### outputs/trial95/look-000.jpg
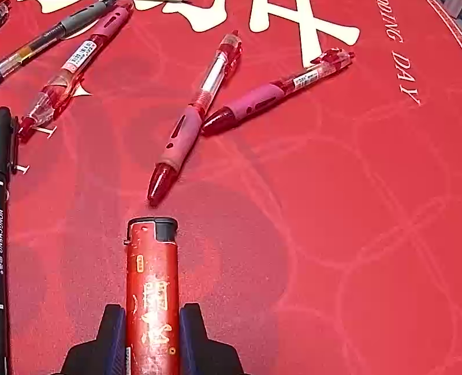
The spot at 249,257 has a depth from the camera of 143 millimetres.
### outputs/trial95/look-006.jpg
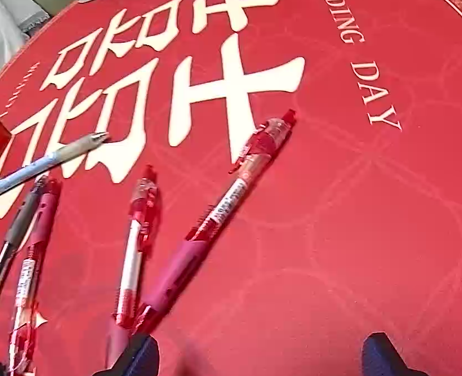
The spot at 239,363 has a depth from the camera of 124 millimetres.
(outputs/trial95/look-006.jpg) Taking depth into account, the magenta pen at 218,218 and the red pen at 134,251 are 45 millimetres apart.
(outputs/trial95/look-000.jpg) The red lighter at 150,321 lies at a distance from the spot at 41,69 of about 167 millimetres.
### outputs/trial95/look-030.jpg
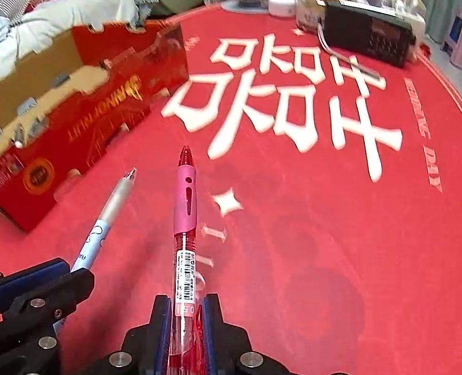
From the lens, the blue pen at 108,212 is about 167 millimetres away.
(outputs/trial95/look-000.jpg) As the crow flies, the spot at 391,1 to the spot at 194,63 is 306 millimetres.
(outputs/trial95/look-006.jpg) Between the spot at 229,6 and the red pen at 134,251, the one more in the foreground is the red pen at 134,251.
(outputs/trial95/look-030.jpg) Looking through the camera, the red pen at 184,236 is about 132 millimetres away.
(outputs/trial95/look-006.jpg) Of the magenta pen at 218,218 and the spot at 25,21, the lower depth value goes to the magenta pen at 218,218.
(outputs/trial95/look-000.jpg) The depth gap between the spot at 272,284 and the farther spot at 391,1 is 217 millimetres.
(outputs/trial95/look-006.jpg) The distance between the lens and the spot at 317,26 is 248 millimetres.
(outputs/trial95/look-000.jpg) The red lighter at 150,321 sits 112 millimetres from the camera.
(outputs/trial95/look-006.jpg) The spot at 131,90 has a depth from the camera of 263 millimetres.
